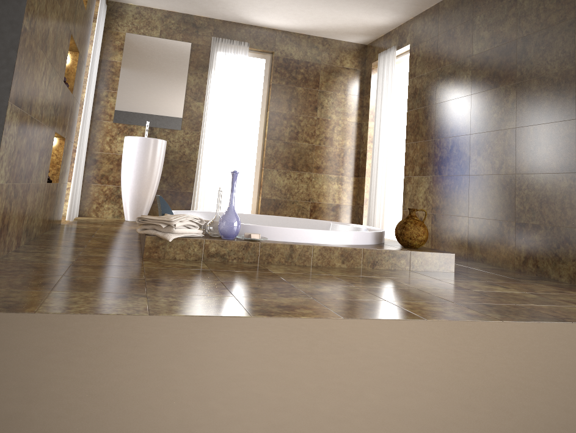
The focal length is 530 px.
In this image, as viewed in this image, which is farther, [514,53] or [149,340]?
[514,53]

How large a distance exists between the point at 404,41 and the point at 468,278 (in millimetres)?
3368

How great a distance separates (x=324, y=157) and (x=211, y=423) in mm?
5817

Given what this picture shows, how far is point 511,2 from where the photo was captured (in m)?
4.04

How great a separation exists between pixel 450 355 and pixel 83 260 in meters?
1.91

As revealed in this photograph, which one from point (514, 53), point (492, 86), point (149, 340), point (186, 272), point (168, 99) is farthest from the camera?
point (168, 99)

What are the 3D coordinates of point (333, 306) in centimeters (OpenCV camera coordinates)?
(18, 34, 218)

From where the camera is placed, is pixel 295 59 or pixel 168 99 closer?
pixel 168 99

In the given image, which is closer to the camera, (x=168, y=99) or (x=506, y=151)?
(x=506, y=151)

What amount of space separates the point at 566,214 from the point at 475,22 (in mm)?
1961

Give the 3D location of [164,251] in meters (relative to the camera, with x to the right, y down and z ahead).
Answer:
(-0.70, 0.19, 3.11)

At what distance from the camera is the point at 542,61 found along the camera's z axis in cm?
374

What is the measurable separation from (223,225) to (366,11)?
3.50 m

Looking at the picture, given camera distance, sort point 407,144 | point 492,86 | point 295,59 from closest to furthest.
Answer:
point 492,86 < point 407,144 < point 295,59

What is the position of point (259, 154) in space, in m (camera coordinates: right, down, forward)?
(-0.36, -0.77, 6.60)

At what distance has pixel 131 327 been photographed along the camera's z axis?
164 centimetres

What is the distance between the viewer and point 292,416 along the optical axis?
43.7 inches

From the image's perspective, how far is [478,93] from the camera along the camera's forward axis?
447 centimetres

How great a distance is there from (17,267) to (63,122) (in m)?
1.83

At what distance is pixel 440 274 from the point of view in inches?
136

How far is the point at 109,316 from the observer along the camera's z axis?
68.6 inches

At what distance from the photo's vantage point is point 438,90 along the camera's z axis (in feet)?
16.7

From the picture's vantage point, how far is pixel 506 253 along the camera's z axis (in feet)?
13.6
